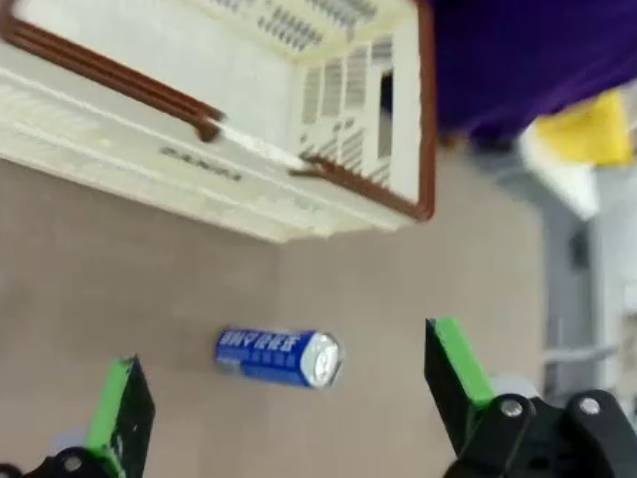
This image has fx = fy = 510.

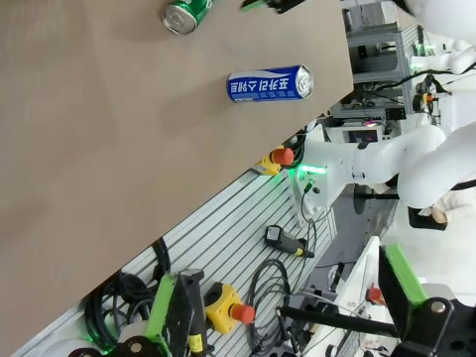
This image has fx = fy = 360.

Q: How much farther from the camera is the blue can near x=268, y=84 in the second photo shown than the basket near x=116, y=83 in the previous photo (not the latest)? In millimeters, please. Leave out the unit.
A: 267
